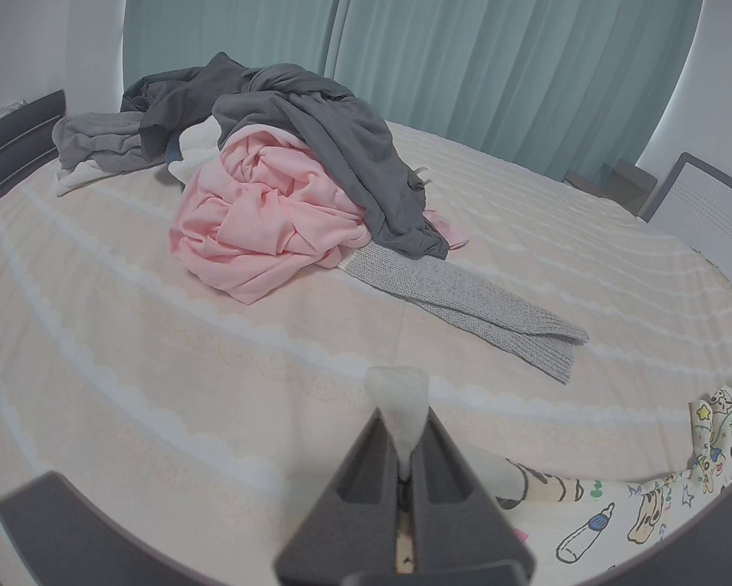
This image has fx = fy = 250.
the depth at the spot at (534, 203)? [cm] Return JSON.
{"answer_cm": 49.6}
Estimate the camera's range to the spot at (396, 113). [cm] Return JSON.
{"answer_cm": 103.4}
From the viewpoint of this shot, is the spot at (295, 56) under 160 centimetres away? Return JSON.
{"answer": true}
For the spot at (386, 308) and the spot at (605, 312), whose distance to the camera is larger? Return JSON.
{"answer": "spot at (605, 312)"}
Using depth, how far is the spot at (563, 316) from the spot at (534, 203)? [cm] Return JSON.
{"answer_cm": 40.1}
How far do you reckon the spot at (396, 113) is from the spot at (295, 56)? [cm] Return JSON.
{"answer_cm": 57.9}
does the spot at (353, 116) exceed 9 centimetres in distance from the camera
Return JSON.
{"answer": true}
